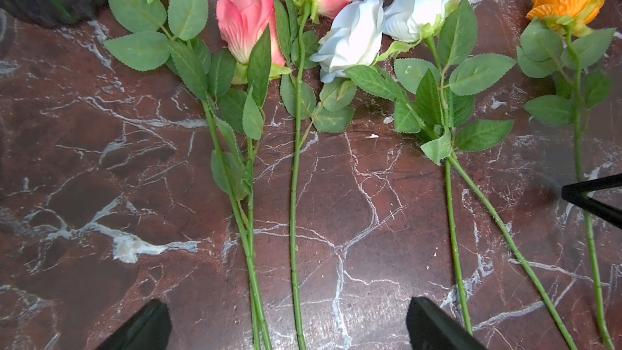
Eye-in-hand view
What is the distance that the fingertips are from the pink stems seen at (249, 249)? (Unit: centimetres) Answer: 12.8 cm.
